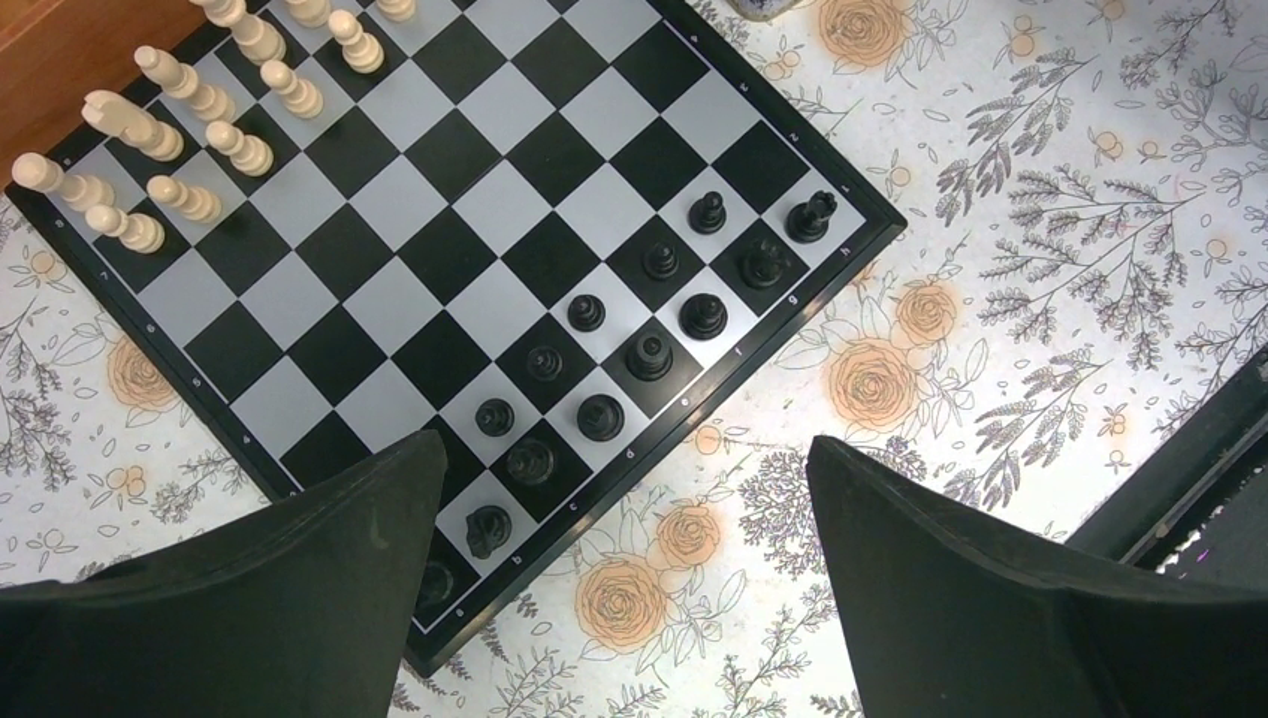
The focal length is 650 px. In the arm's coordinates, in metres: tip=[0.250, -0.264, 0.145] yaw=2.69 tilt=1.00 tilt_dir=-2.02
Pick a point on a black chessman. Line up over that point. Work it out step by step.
Black chessman: pixel (808, 220)
Where the gripper would land: (630, 448)
Gap right in the image ~ 0.072 m
Gap up in the image ~ 0.093 m
Image right, in the arm's axes = (cos(yaw), sin(yaw)) = (cos(2.69), sin(2.69)) = (-0.900, 0.436)
Image up, in the arm's axes = (-sin(yaw), cos(yaw)) = (-0.436, -0.900)
Move = gap right * image right + gap up * image up = 0.072 * (-0.900, 0.436) + 0.093 * (-0.436, -0.900) = (-0.105, -0.052) m
Target = tip + move = (0.250, -0.264) + (-0.105, -0.052) = (0.145, -0.316) m
Length of the move = sqrt((-0.105)**2 + (-0.052)**2) = 0.117 m
Lined up already (within 0.02 m)? 0.117 >= 0.02, so no
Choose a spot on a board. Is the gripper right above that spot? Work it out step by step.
Board: pixel (486, 178)
Where the gripper would land: (630, 448)
Gap right in the image ~ -0.063 m
Gap up in the image ~ 0.116 m
Image right, in the arm's axes = (cos(yaw), sin(yaw)) = (cos(2.69), sin(2.69)) = (-0.900, 0.436)
Image up, in the arm's axes = (-sin(yaw), cos(yaw)) = (-0.436, -0.900)
Move = gap right * image right + gap up * image up = -0.063 * (-0.900, 0.436) + 0.116 * (-0.436, -0.900) = (0.006, -0.132) m
Target = tip + move = (0.250, -0.264) + (0.006, -0.132) = (0.256, -0.396) m
Length of the move = sqrt(0.006**2 + (-0.132)**2) = 0.132 m
Lined up (within 0.02 m)? 0.132 >= 0.02, so no
